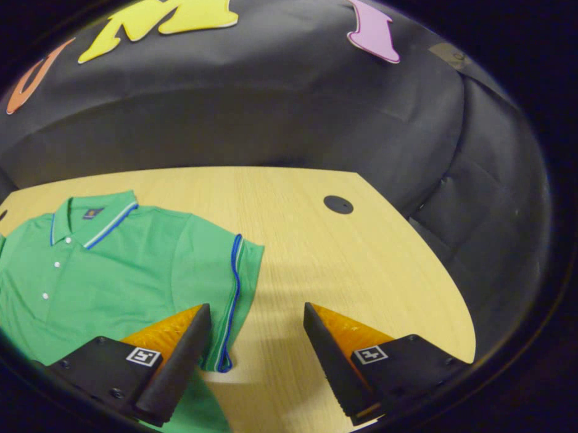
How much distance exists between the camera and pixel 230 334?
0.425 feet

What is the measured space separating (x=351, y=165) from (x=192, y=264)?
447mm

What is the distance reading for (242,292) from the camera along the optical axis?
168mm

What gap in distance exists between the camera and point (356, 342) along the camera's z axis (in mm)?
83

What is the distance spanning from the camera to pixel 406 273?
22.6 cm

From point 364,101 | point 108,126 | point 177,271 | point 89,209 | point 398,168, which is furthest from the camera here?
point 398,168

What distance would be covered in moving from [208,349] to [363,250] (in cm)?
22.2

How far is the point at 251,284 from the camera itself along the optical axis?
177 millimetres

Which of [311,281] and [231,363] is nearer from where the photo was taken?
[231,363]

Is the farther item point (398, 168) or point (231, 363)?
point (398, 168)

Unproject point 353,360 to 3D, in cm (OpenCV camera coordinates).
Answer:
(3.5, 7.5, 6.6)

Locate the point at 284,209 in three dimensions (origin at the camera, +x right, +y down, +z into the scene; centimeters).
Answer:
(-0.6, -1.2, 29.8)

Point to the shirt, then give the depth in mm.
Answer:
(105, 267), 134 mm

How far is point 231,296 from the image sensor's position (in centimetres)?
16.1

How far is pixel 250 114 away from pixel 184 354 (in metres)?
0.397

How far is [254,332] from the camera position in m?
0.135

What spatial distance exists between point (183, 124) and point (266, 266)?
0.321m

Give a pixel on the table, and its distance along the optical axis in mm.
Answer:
[352,273], 213 mm

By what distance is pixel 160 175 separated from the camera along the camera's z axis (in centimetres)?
32.1
